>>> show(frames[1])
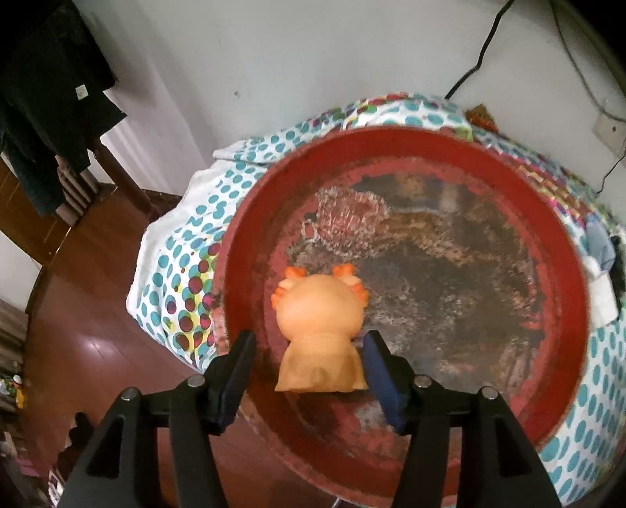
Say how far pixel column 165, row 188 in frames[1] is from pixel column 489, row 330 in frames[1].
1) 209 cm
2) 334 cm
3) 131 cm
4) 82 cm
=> 3
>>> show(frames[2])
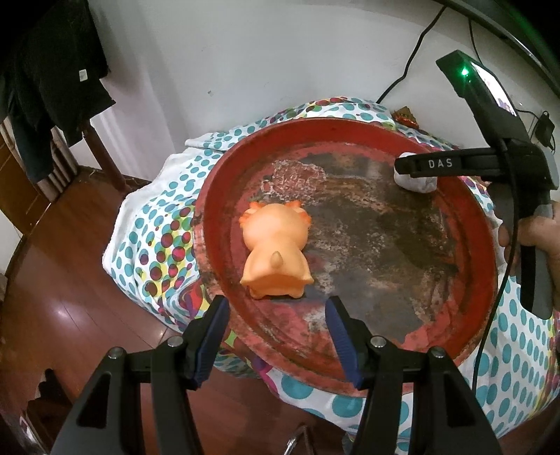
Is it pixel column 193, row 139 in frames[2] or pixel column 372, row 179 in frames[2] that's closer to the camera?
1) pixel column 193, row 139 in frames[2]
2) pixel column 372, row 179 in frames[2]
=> 2
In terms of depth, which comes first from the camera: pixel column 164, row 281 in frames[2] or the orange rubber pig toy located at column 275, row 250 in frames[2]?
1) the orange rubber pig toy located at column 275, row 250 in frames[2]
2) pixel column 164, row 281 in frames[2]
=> 1
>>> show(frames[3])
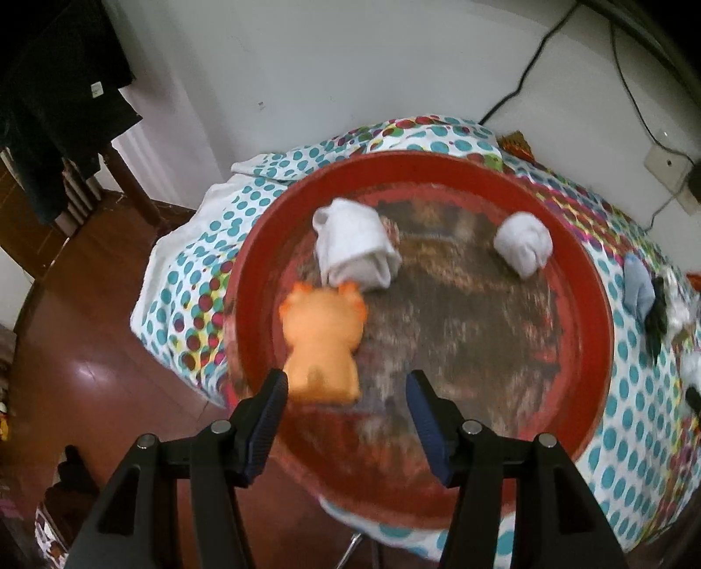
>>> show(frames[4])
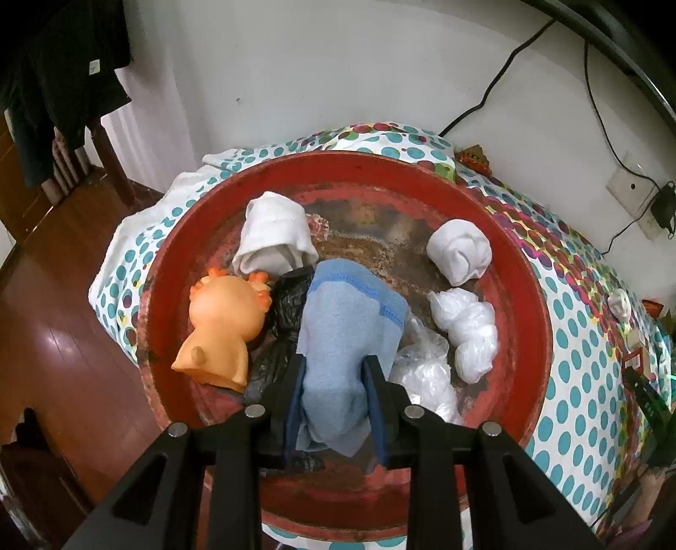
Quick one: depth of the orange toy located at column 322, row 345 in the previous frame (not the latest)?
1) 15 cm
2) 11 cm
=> 1
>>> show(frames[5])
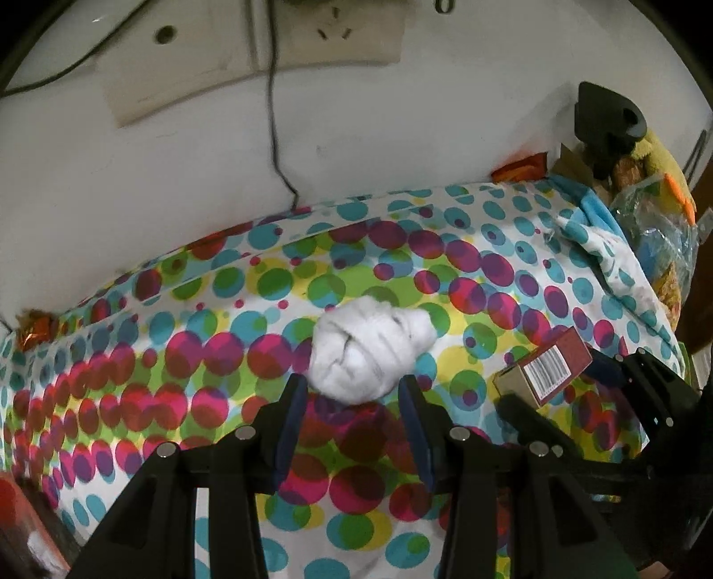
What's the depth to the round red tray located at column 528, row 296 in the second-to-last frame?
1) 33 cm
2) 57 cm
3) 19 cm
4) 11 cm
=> 3
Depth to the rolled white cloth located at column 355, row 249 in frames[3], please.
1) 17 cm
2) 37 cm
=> 1
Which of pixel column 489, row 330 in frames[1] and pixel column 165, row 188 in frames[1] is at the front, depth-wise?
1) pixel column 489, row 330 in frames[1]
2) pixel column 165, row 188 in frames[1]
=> 1
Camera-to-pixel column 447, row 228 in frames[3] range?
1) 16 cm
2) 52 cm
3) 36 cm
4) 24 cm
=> 4
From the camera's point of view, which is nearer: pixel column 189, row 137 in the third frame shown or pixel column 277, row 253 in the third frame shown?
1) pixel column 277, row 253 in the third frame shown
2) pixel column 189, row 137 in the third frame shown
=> 1
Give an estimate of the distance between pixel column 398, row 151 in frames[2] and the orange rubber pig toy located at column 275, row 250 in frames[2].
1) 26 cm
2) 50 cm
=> 1
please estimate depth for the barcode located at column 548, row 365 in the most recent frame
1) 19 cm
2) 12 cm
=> 2
